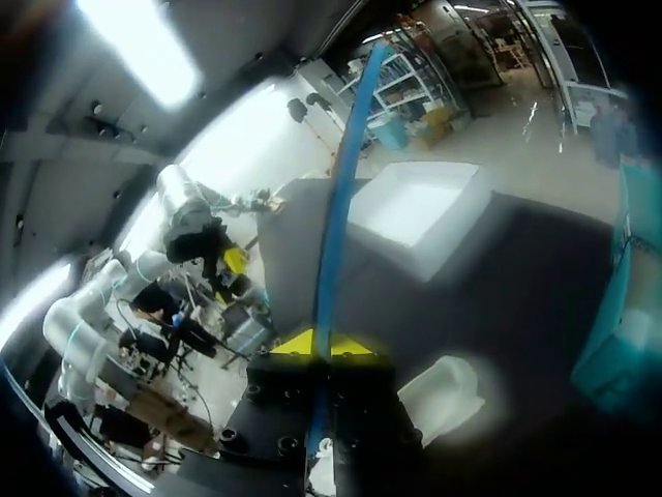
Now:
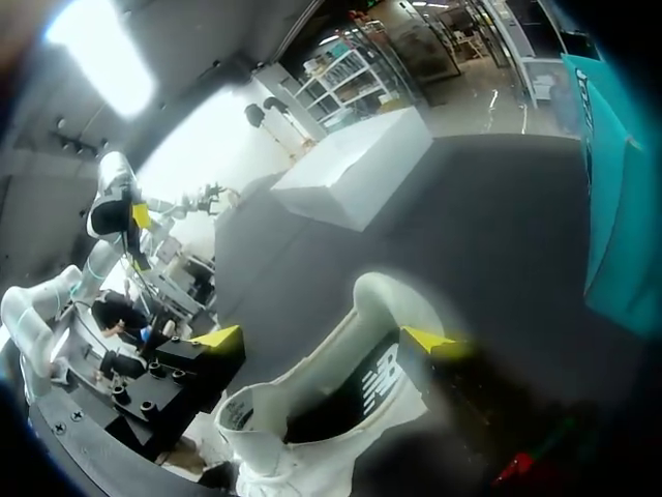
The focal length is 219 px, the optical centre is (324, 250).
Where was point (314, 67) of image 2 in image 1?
[360, 67]
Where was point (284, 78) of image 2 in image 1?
[328, 74]
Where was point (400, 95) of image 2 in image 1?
[445, 104]
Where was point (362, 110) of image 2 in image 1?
[405, 114]
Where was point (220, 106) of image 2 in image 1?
[263, 99]
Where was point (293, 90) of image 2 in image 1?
[336, 88]
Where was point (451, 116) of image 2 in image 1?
[494, 132]
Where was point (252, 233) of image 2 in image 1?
[308, 247]
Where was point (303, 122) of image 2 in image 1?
[346, 121]
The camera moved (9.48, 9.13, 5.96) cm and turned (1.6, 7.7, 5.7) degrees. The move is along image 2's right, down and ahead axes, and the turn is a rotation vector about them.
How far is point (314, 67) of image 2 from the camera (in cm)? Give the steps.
In image 1: (360, 67)
Lens distortion: too large to triangulate
Depth by eye ≈ 287.0 cm
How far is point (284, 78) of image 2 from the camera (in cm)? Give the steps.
In image 1: (328, 74)
Lens distortion: too large to triangulate
Depth by eye ≈ 388.3 cm
